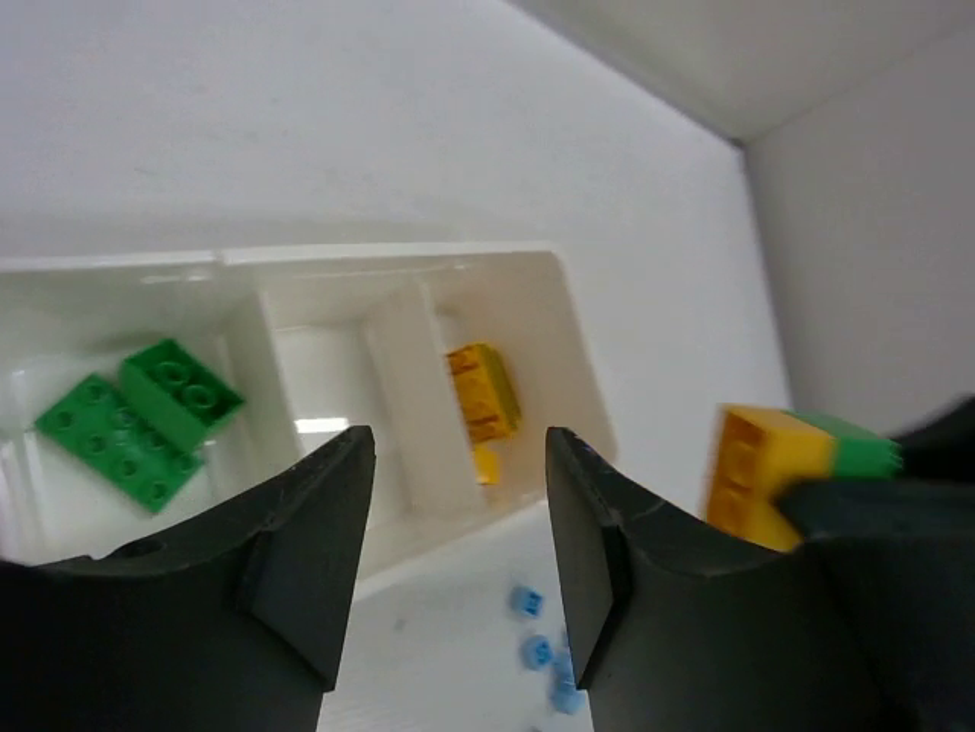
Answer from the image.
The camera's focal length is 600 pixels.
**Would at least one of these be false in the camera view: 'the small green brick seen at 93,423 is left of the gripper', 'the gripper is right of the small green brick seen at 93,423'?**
No

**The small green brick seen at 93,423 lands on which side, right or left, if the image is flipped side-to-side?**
Right

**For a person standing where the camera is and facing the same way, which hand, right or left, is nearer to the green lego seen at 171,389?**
Left

